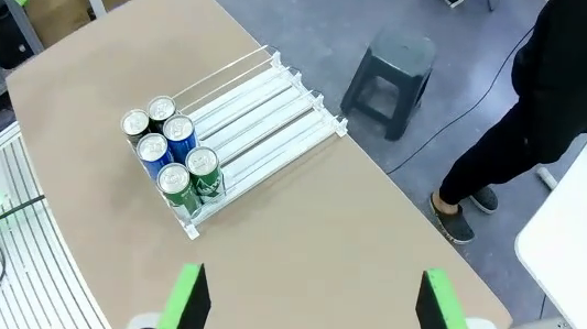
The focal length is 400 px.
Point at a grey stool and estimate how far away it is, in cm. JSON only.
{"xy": [395, 73], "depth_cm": 154.2}
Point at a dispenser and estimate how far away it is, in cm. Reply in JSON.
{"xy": [263, 112], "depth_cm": 81.5}
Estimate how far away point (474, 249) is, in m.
1.671
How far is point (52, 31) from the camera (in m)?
1.732
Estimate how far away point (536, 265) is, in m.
0.718
